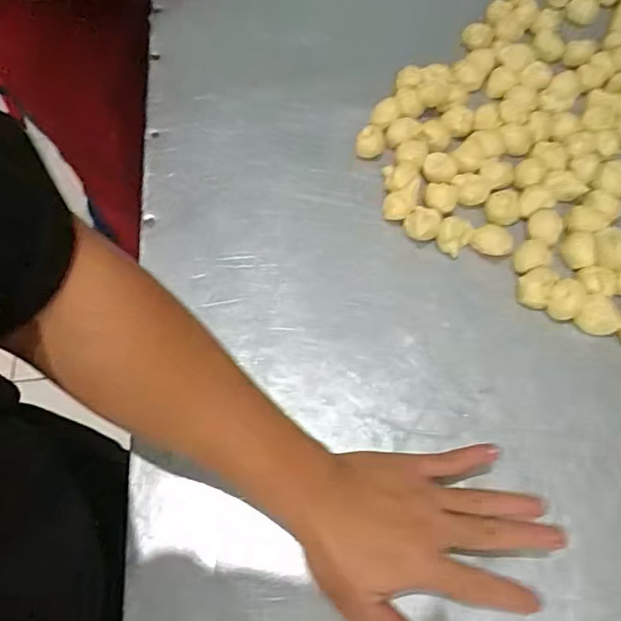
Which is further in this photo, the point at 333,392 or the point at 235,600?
the point at 333,392

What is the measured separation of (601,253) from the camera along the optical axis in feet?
1.510

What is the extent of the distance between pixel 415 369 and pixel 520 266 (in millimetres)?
133

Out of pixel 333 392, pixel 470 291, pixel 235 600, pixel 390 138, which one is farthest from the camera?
pixel 390 138

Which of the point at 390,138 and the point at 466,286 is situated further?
the point at 390,138

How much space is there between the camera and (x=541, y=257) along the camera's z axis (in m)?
0.466

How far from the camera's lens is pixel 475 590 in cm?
33.5

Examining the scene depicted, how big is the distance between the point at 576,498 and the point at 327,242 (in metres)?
0.287

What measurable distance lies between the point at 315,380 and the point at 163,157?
27.7cm

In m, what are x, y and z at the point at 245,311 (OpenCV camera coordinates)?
(-0.055, 0.001, 0.458)

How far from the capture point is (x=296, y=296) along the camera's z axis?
0.467m

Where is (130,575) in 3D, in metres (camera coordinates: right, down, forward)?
(-0.124, 0.182, 0.368)

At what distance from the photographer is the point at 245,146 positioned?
54.2 centimetres

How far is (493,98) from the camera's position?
55.6 cm

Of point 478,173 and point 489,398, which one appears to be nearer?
point 489,398

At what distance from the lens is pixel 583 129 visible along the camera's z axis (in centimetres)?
52.4

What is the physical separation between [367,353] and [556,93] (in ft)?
1.117

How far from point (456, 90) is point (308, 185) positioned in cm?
17.5

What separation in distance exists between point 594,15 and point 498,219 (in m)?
0.330

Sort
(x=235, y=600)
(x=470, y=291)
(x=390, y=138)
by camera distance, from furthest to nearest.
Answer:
(x=390, y=138)
(x=470, y=291)
(x=235, y=600)

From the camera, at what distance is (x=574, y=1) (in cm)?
61.6

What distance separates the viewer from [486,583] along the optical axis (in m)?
0.336

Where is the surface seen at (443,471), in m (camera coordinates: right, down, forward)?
(0.091, 0.110, 0.367)
